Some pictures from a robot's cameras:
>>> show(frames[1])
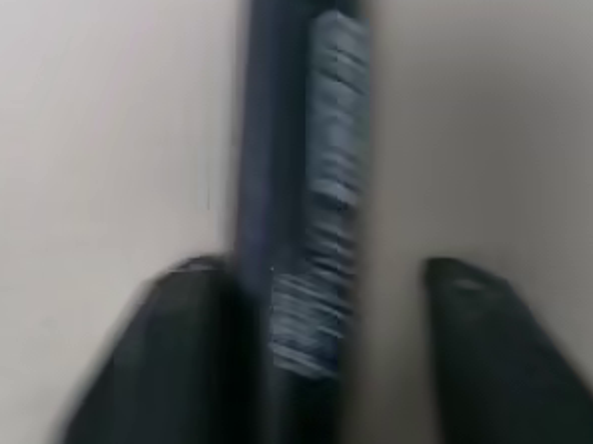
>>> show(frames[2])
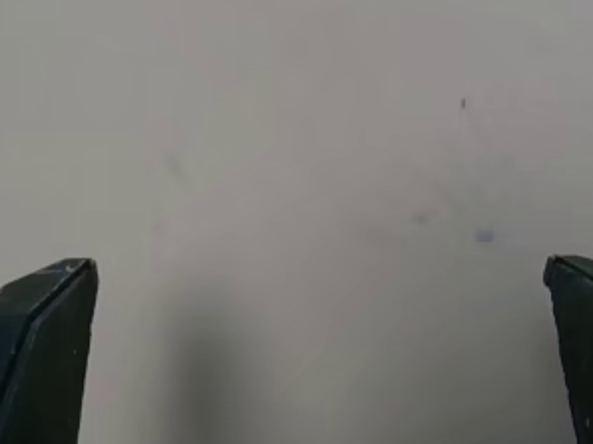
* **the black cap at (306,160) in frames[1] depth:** 108 mm.
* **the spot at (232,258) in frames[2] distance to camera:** 157 mm.
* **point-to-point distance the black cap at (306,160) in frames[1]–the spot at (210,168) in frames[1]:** 21 mm.
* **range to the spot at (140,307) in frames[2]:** 156 mm.
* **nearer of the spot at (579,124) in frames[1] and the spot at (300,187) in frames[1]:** The spot at (300,187) in frames[1].
